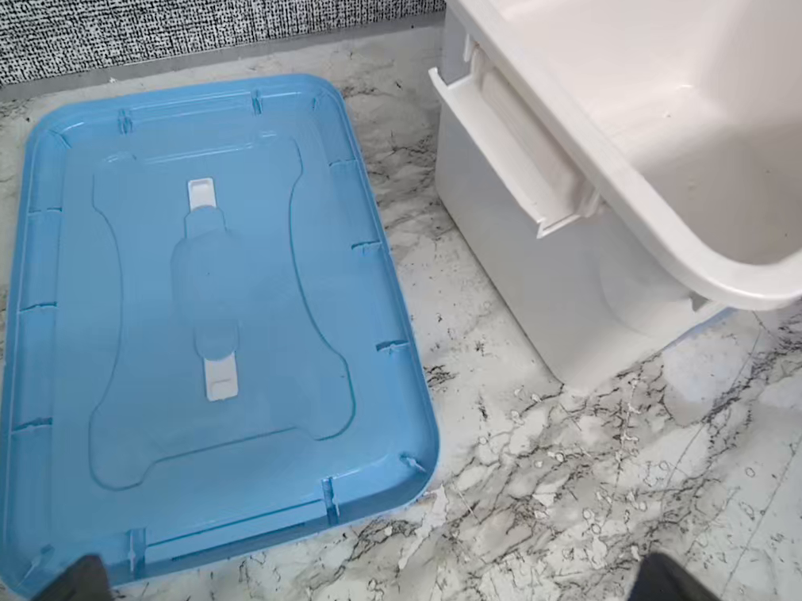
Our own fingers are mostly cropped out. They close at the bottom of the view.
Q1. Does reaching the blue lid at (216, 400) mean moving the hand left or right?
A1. left

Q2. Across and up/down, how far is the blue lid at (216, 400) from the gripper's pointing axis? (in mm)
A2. 90 mm left and 119 mm down

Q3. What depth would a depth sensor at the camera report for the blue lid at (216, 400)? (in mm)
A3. 325 mm

